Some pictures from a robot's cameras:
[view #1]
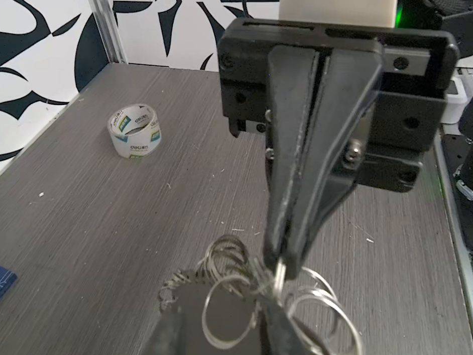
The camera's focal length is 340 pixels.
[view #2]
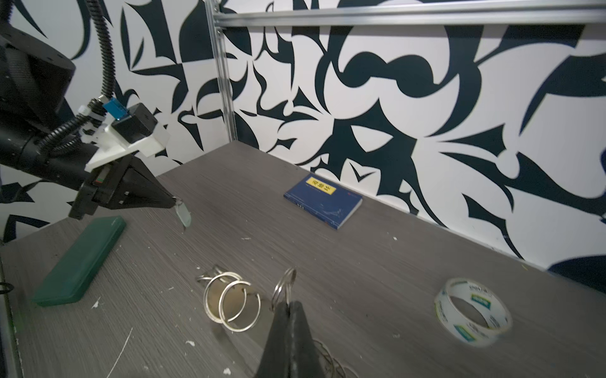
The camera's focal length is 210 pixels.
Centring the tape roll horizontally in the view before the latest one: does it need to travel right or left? Right.
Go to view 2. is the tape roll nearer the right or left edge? Right.
